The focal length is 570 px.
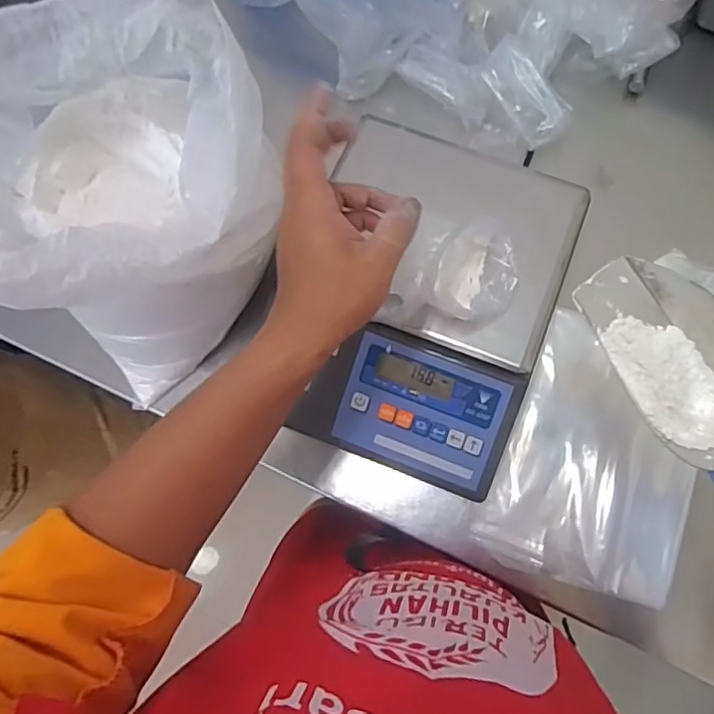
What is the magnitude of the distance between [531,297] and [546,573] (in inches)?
10.23

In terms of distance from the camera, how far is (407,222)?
1.201 ft

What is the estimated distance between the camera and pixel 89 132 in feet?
1.60

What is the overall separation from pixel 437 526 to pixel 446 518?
0.01 metres

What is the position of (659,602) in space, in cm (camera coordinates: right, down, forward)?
(28.4, 22.8, 50.3)

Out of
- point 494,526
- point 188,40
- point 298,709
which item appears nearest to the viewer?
point 298,709

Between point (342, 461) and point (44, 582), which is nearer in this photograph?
point (44, 582)

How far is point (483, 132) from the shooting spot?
0.62 m

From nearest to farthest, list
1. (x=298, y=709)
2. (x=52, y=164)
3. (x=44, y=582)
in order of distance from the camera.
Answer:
(x=298, y=709), (x=44, y=582), (x=52, y=164)

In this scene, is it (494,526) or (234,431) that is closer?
(234,431)

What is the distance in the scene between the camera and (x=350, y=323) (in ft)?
1.21

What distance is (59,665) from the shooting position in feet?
1.09

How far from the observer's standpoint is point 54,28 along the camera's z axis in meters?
0.40

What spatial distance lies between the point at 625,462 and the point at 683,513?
73mm

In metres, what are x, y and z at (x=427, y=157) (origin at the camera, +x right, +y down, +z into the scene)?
(0.077, -0.207, 0.566)

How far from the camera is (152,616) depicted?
367 mm

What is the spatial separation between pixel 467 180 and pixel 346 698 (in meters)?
0.46

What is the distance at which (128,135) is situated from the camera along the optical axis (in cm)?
49.3

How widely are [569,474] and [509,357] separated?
137mm

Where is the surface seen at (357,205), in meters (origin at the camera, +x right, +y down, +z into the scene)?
(0.004, -0.112, 0.414)

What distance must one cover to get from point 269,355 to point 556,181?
1.155 ft

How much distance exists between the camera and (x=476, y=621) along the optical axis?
34.3 cm

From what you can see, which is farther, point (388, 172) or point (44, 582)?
point (388, 172)
